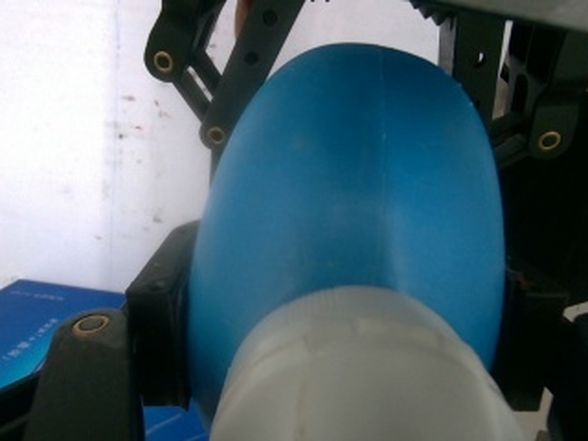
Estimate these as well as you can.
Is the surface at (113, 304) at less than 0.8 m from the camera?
yes
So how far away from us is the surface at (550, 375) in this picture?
0.073 m
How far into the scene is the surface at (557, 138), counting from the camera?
0.122 m
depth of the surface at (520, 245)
0.409 m
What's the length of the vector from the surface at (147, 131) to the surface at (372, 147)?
0.300 m
